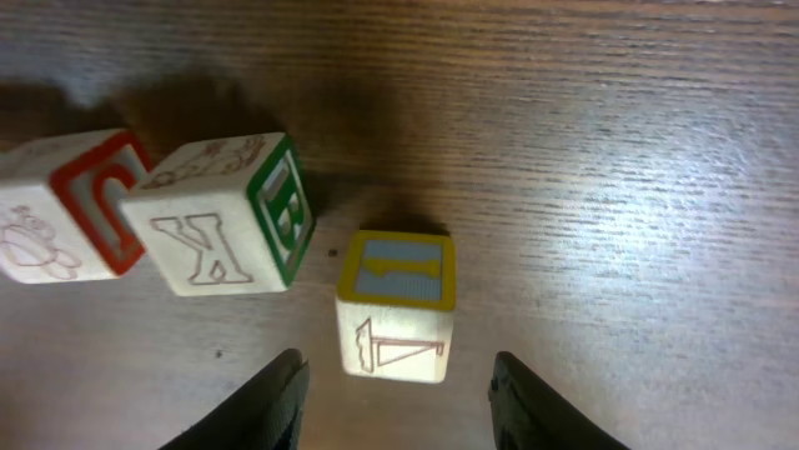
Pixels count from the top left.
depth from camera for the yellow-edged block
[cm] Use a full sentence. The yellow-edged block is at a depth of 10.2 centimeters.
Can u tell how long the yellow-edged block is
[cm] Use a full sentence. The true length of the yellow-edged block, not its pixel size, is 4.1 centimeters.
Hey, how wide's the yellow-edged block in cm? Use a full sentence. The yellow-edged block has a width of 2.8 centimeters.
